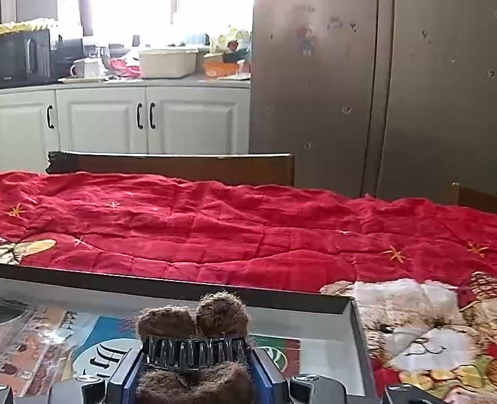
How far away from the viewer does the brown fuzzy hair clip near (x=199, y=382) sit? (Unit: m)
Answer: The depth of the brown fuzzy hair clip near (x=199, y=382) is 0.116 meters.
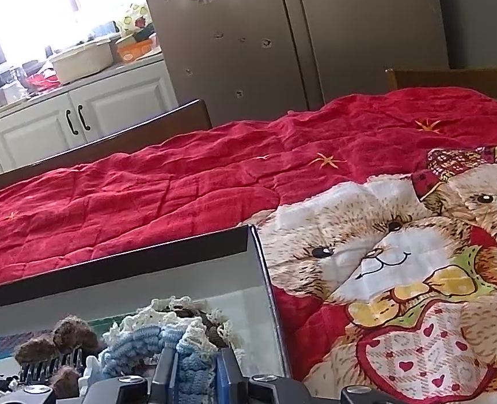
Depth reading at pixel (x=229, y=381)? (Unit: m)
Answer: The estimated depth of pixel (x=229, y=381) from the camera is 0.098 meters.
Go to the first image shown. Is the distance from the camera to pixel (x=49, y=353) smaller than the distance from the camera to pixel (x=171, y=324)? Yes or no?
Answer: no
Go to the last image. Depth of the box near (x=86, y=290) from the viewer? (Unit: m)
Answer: The box near (x=86, y=290) appears at a camera distance of 0.237 meters.
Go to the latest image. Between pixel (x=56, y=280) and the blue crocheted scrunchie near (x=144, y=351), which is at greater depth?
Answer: Checking pixel (x=56, y=280) against the blue crocheted scrunchie near (x=144, y=351), the farther from the camera turns out to be pixel (x=56, y=280).
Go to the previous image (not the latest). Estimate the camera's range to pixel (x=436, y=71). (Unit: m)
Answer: By my estimate, pixel (x=436, y=71) is 1.261 meters from the camera.
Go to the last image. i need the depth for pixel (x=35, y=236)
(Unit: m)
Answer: Measured from the camera, pixel (x=35, y=236) is 0.380 meters away.
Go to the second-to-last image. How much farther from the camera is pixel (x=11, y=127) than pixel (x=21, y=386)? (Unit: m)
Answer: The depth of pixel (x=11, y=127) exceeds that of pixel (x=21, y=386) by 1.631 meters.
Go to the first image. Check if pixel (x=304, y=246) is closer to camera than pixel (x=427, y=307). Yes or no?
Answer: no
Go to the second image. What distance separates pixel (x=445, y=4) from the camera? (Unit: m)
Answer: The distance from the camera to pixel (x=445, y=4) comes out to 1.248 meters.
